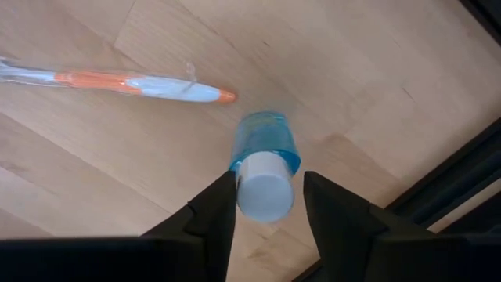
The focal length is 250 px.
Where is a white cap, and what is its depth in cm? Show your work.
Position in the image: (264, 192)
Endpoints: (265, 152), (265, 222)
Apparent span = 222 - 152 = 70 px
True span ≈ 2.8 cm
Depth = focal length · true span / apparent span = 250 · 2.8 / 70 = 10.0 cm
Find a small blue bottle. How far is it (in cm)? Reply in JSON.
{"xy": [264, 163], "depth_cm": 10.2}
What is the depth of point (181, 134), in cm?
18.6
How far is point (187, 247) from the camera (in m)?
0.044
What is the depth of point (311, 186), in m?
0.097
